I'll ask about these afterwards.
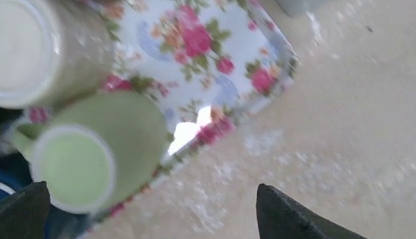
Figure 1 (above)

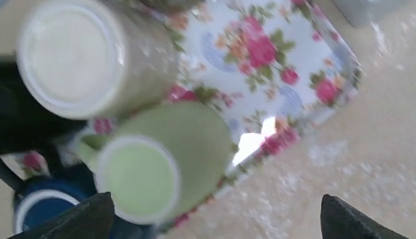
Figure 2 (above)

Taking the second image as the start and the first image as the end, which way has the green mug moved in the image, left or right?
left
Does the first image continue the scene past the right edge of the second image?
yes
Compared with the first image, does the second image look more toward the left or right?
left
